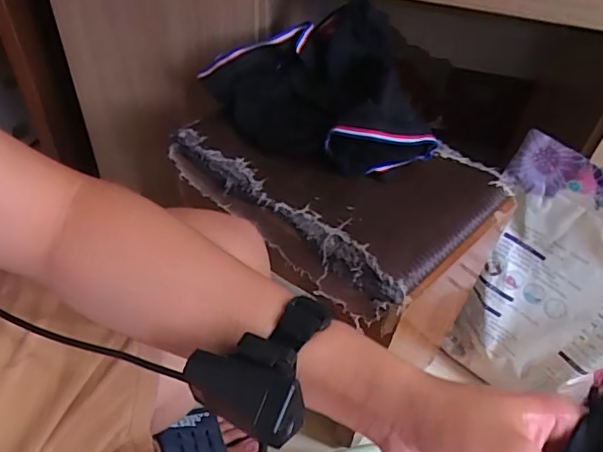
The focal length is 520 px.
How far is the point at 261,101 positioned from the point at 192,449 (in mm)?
493

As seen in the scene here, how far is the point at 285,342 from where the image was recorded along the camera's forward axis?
295mm

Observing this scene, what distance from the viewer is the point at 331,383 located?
30.1 cm

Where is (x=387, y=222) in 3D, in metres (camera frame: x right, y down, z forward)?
(0.094, -0.003, 0.568)

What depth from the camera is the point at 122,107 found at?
846 millimetres

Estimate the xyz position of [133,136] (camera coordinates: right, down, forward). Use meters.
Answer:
(-0.281, -0.150, 0.882)

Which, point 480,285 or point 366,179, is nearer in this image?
point 366,179

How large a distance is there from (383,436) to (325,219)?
12.31 inches

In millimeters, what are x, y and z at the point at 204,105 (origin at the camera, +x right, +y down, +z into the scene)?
(-150, -187, 818)

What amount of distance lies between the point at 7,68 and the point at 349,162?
0.672 meters

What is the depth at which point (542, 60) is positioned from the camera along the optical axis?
1180 mm

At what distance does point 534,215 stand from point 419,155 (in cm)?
28.2

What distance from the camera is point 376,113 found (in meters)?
0.586

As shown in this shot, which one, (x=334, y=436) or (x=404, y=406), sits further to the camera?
(x=334, y=436)

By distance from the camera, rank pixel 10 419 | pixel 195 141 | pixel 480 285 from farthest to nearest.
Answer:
pixel 480 285
pixel 195 141
pixel 10 419

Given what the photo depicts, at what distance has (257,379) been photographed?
0.276 m

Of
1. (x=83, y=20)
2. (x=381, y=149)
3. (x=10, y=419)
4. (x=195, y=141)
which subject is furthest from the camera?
(x=83, y=20)

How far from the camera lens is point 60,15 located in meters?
0.750

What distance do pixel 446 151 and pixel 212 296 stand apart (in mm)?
463

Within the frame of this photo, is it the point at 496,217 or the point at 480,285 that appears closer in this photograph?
the point at 496,217

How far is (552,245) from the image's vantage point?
0.796m

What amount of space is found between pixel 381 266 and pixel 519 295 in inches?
16.29

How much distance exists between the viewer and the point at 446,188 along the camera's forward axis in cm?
62.4
